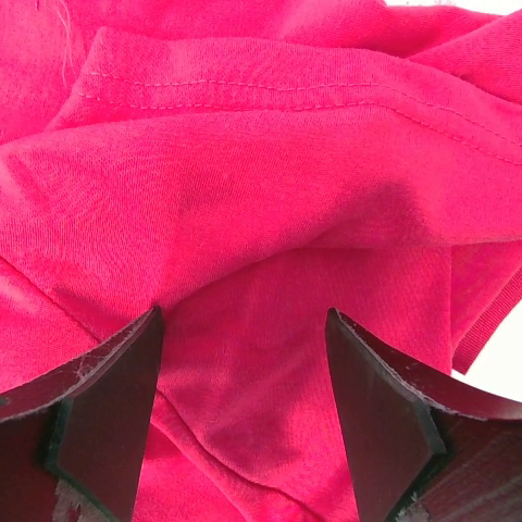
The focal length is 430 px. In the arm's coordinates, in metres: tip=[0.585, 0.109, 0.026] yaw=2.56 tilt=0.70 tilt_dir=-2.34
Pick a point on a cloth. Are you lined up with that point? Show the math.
Cloth: pixel (248, 168)
Spot straight below the gripper: (240, 315)
Error right in the picture: about 0.000 m
Error up in the picture: about 0.053 m
Picture right, in the arm's axes = (cos(yaw), sin(yaw)) = (cos(2.56), sin(2.56)) = (-0.836, 0.549)
Picture up, in the arm's axes = (-sin(yaw), cos(yaw)) = (-0.549, -0.836)
Move = error right * picture right + error up * picture up = 0.000 * (-0.836, 0.549) + 0.053 * (-0.549, -0.836) = (-0.029, -0.044) m
New position = tip + move = (0.585, 0.109) + (-0.029, -0.044) = (0.556, 0.065) m
Length of the move = sqrt((-0.029)^2 + (-0.044)^2) = 0.053 m
Lined up (within 0.02 m)? 0.053 >= 0.02, so no
